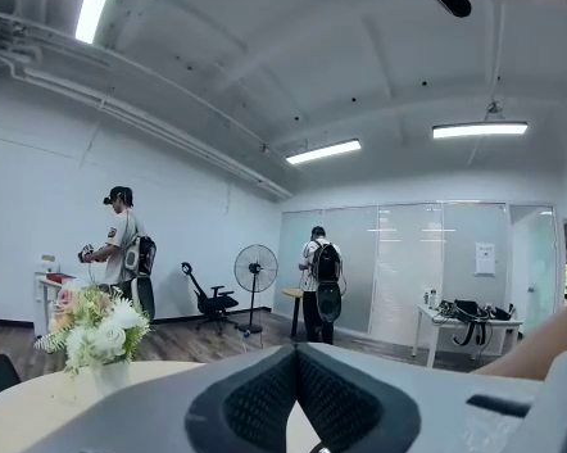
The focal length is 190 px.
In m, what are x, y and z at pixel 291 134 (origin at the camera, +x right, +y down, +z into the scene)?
(0.145, -1.724, 3.474)

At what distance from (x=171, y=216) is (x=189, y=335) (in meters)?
1.822

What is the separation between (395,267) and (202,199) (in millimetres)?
3540

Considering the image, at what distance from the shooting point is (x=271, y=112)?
3.307 metres

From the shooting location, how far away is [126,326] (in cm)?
21.1

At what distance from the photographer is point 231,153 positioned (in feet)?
12.028

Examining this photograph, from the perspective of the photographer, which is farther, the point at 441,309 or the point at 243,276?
the point at 243,276

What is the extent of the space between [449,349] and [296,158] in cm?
394.6

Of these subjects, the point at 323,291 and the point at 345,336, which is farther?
the point at 345,336

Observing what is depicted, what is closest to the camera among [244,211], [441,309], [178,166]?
[441,309]

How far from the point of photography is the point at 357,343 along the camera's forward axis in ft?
8.599

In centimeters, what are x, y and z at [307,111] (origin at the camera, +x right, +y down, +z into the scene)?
(40.0, -204.7, 319.2)

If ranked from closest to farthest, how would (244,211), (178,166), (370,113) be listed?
(370,113), (178,166), (244,211)

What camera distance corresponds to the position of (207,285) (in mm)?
3187

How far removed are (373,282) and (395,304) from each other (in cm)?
52.8

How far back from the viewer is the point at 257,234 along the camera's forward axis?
4192mm

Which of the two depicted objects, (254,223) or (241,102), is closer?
(241,102)

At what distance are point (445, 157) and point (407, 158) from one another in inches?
27.72

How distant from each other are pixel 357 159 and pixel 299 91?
177.4 cm

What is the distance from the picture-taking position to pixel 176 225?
290.1 cm

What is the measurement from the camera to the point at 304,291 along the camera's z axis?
225.1 cm

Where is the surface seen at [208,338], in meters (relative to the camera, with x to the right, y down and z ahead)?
(-1.068, 1.537, 2.345)

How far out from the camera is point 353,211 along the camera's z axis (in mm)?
3595
